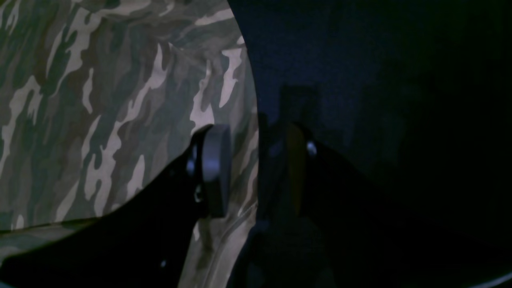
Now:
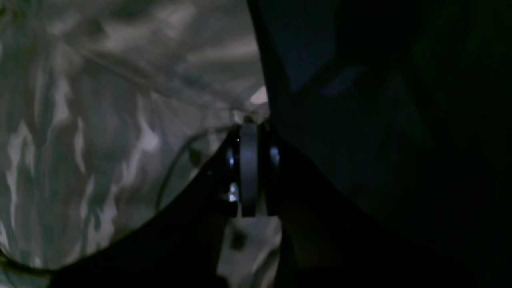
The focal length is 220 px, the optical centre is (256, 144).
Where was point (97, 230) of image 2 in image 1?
[94, 171]
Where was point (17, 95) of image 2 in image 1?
[30, 60]
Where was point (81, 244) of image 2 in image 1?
[75, 191]
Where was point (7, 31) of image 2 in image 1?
[30, 14]
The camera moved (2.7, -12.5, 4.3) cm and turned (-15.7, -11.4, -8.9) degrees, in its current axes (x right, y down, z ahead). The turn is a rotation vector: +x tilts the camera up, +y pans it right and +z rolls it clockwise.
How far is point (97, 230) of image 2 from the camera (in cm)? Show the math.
Same point in image 1: (94, 171)
Lens distortion: small
With the camera's turn undone = (94, 171) rotated by (15.7, 11.4, 8.9) degrees = (154, 91)
Disparity in y = 91 - 230 = -139 px
Pixels from centre = 91 - 144 = -53 px
Depth = (focal length × move down - pixels from centre × move ahead) / disparity = (220 × (-12.5) - (-53) × 4.3) / (-139) = (-2750 - (-227.9)) / (-139) = -2522.1 / (-139) = 18.1 cm
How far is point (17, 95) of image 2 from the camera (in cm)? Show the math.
Same point in image 1: (30, 60)
Lens distortion: too large to triangulate
Depth ≈ 15.9 cm
